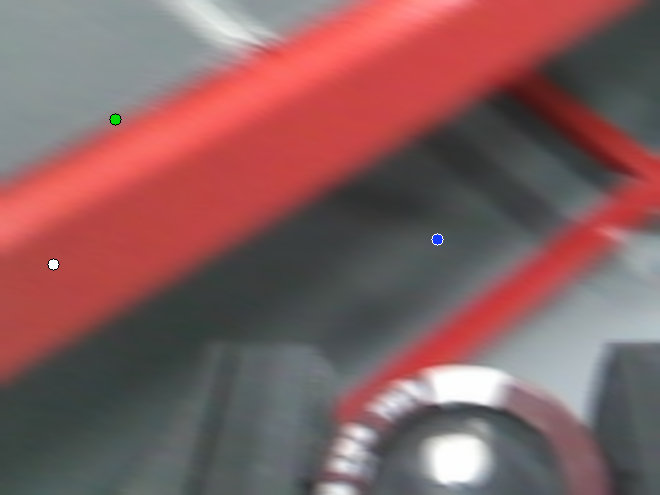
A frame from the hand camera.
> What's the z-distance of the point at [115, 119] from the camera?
about 55.1 cm
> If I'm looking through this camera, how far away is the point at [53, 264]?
about 53.7 cm
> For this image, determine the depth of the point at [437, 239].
about 171.0 cm
